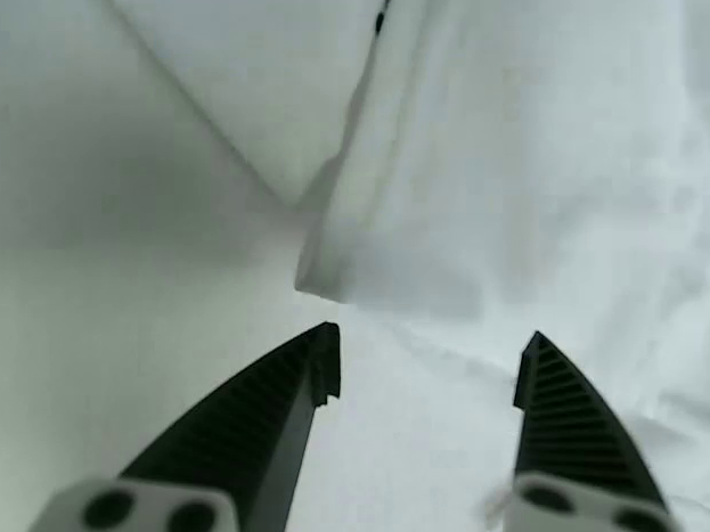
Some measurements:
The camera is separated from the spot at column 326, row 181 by 5.6 in.
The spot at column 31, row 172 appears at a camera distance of 5.4 in.
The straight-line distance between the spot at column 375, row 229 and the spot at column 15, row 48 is 4.0 in.
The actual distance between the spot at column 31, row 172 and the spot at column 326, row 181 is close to 3.0 in.
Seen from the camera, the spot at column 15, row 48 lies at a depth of 5.1 in.
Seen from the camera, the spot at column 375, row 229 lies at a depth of 5.8 in.
